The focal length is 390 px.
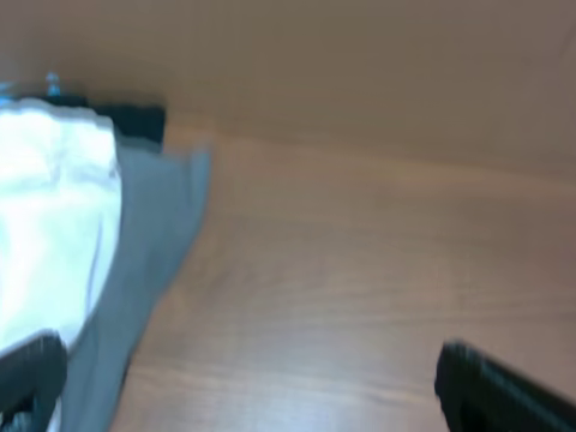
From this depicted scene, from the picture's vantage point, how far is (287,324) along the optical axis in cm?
42.9

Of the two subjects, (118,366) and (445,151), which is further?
(445,151)

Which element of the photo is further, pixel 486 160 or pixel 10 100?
pixel 486 160

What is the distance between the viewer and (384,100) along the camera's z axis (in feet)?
1.93

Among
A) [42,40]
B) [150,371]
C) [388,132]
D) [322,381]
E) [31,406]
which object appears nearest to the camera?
[31,406]

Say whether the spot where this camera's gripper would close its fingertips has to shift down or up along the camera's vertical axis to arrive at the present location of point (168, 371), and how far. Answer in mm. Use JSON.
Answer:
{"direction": "down", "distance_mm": 120}

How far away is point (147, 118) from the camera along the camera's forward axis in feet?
1.79

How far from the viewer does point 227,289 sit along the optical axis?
439 millimetres

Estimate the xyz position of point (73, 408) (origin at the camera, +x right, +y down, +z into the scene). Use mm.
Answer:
(-178, 160, 307)

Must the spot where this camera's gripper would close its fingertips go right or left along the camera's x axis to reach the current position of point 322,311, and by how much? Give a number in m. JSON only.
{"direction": "right", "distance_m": 0.047}

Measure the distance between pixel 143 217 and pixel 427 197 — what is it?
0.40 meters

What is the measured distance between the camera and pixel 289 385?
39.2cm

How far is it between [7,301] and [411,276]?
1.440 feet

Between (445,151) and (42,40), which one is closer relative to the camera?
(42,40)

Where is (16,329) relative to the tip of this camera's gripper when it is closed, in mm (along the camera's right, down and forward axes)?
(-230, 66, 226)

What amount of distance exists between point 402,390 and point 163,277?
276 millimetres

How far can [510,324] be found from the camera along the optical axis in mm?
482

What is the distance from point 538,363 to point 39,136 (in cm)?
62.9

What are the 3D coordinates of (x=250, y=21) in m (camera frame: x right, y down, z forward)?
(-0.048, -0.243, 0.482)

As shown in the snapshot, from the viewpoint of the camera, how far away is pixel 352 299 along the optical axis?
0.46 m

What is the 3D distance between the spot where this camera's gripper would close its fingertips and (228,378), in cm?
32.0

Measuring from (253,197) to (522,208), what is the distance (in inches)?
15.77

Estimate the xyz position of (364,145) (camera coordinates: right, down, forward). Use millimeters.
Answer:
(118, -110, 626)

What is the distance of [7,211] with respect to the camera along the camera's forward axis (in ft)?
1.25

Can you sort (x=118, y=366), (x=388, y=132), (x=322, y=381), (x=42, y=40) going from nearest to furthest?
1. (x=118, y=366)
2. (x=322, y=381)
3. (x=42, y=40)
4. (x=388, y=132)

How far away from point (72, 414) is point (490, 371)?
1.112 ft

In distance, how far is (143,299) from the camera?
379 mm
